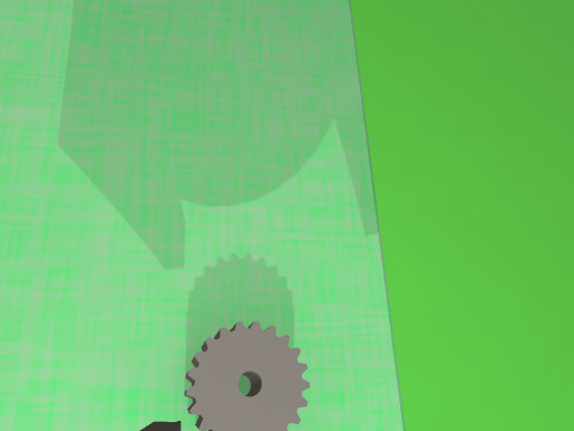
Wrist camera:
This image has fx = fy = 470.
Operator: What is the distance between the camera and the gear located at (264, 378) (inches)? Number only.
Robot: 5
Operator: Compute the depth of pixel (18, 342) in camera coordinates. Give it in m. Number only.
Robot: 0.15
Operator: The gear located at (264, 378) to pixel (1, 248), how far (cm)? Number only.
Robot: 10
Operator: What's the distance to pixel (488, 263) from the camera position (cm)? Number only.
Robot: 98
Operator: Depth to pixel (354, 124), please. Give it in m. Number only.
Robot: 0.21
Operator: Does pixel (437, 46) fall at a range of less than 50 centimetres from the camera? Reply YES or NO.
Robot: NO.
